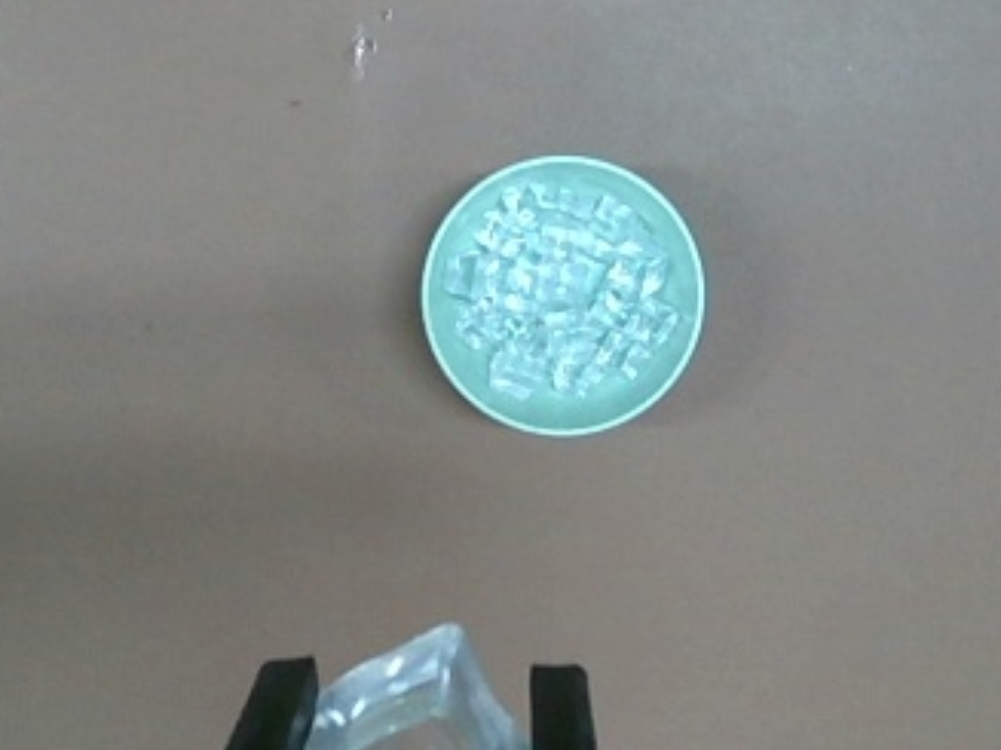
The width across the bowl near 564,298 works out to 13.8 centimeters.
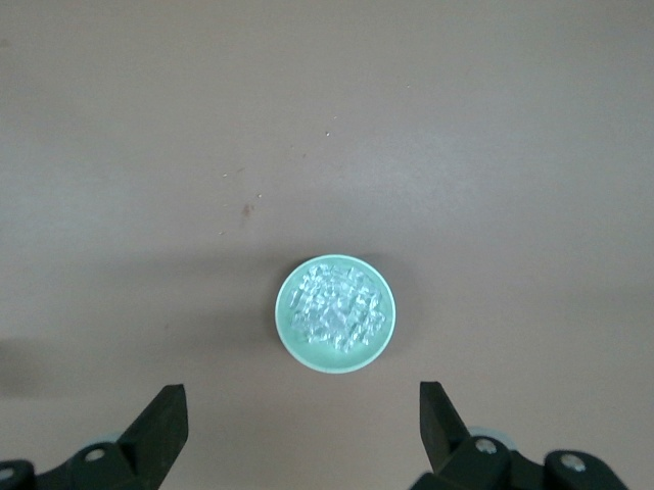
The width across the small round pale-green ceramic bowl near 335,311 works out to 13.6 centimeters.
